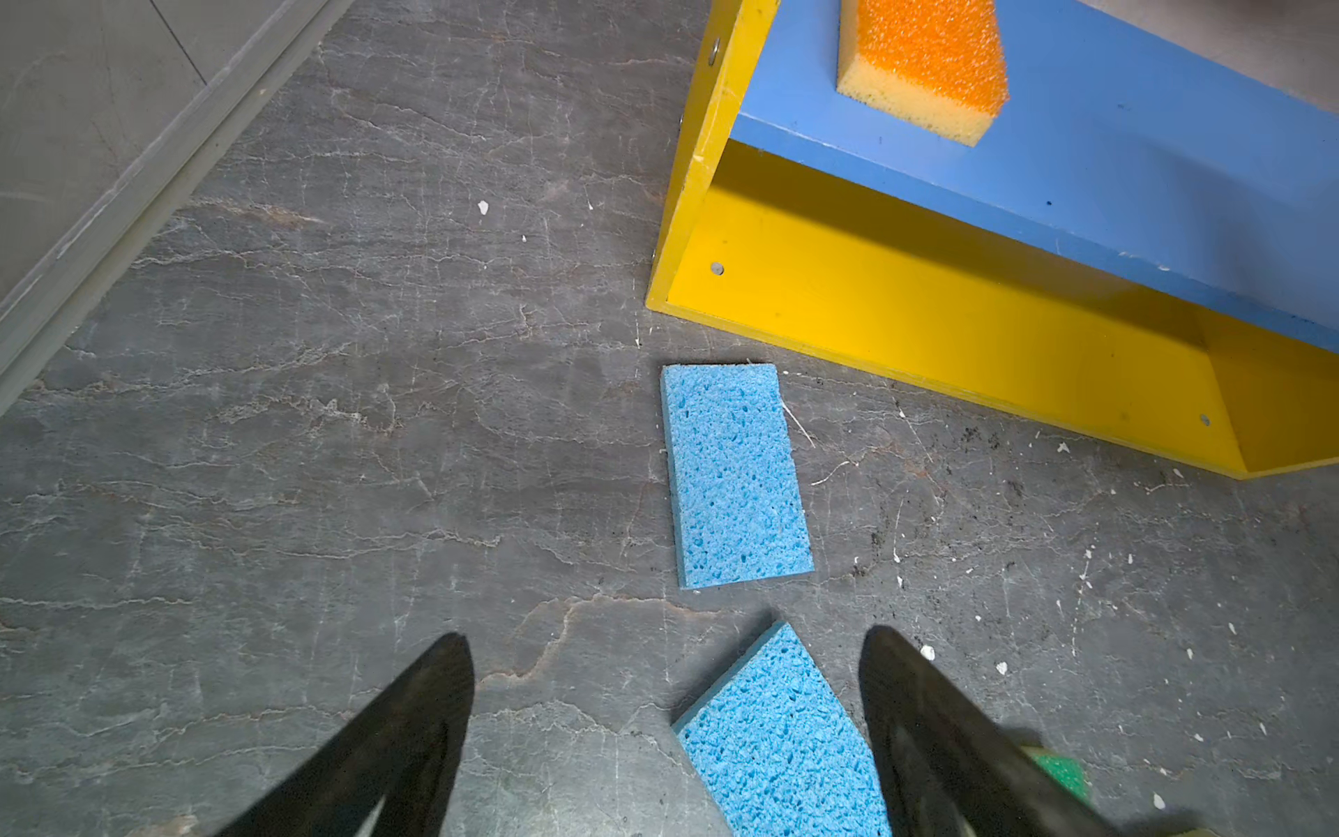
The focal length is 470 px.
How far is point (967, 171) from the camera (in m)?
0.206
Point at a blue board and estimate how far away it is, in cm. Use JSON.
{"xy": [1146, 164], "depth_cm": 24.4}
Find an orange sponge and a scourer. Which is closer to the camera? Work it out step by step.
Orange sponge: pixel (923, 54), depth: about 19.8 cm
Scourer: pixel (741, 536), depth: about 25.9 cm
Comparison: 19.8 < 25.9
Answer: orange sponge
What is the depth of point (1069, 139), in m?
0.235
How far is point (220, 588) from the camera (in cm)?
21.2
